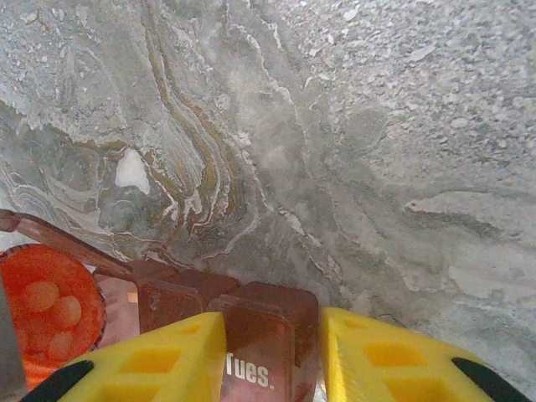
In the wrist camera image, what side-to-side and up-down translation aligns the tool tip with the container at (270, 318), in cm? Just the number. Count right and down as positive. (-0.1, -0.5)
